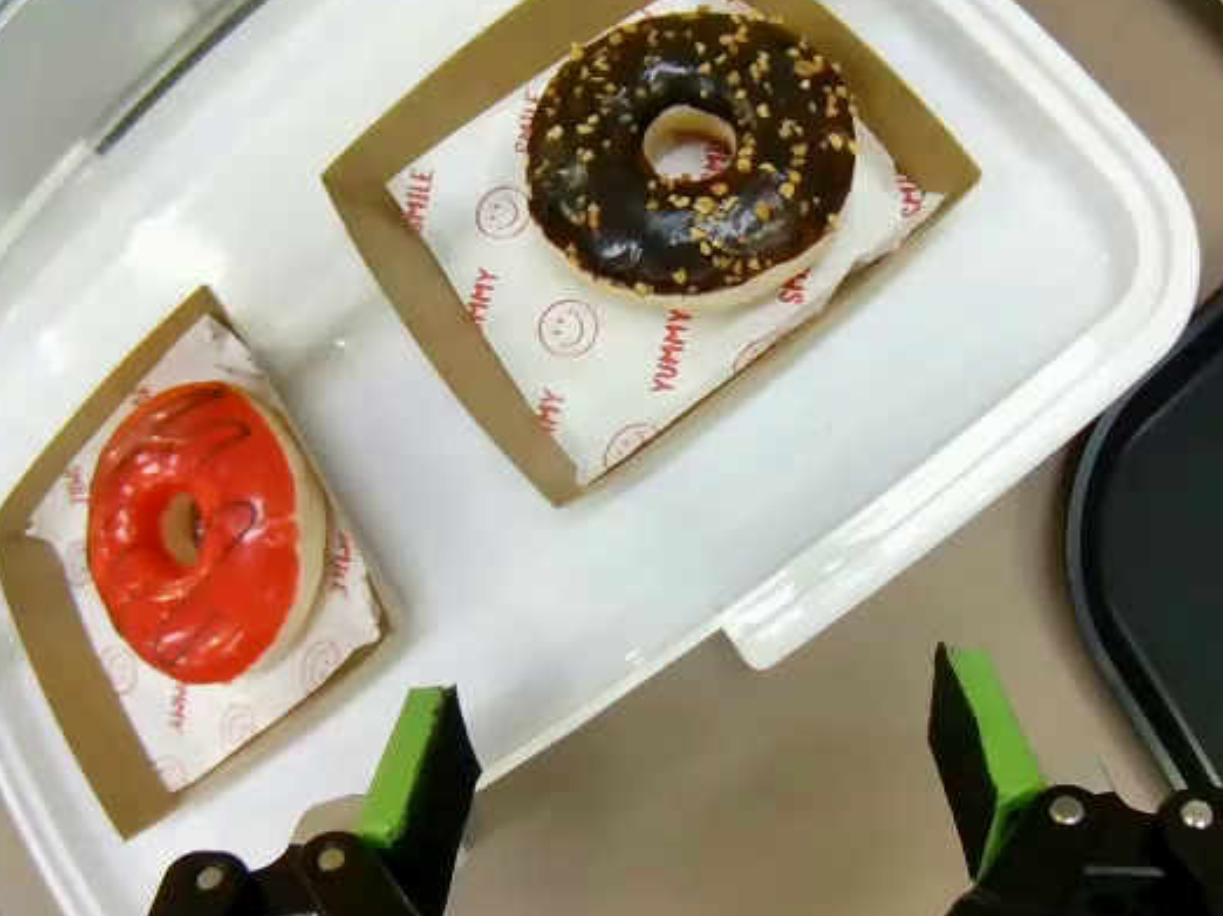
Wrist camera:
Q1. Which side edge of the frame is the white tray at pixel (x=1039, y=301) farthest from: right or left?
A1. Left.

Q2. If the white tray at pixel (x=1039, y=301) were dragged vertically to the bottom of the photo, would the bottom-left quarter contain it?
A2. No.

